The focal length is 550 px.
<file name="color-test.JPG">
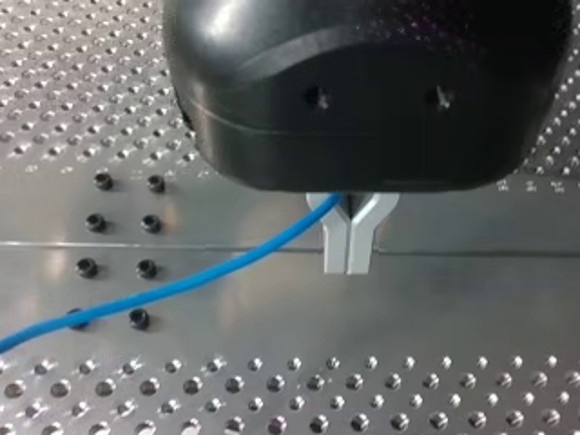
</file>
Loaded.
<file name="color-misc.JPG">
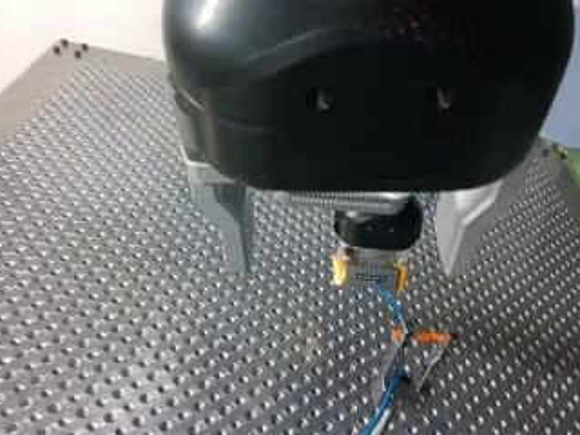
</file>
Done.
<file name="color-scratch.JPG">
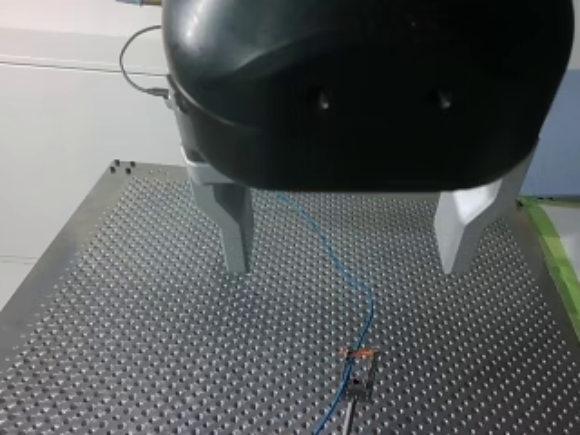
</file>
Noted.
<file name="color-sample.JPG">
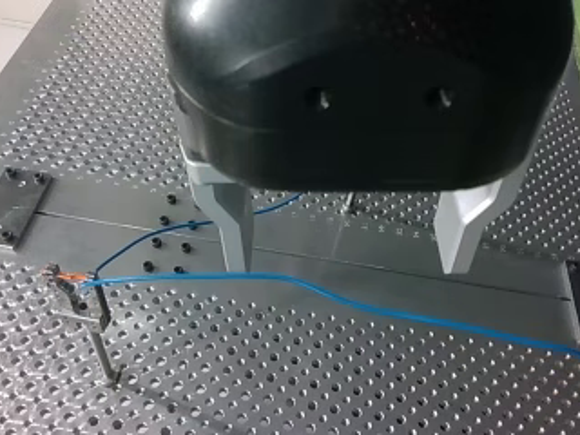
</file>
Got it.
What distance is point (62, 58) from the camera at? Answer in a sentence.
That's 74 centimeters.

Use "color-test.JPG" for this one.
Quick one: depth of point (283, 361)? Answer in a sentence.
That's 28 centimeters.

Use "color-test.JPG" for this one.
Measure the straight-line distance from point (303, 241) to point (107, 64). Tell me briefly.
Roughly 20 centimeters in a straight line.

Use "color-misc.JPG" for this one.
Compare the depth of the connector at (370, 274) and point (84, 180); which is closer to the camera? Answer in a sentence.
I'd say the connector at (370, 274).

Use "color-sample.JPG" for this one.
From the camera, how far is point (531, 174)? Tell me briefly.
70 centimeters.

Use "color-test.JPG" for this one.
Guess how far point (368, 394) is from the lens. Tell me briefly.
Depth: 27 centimeters.

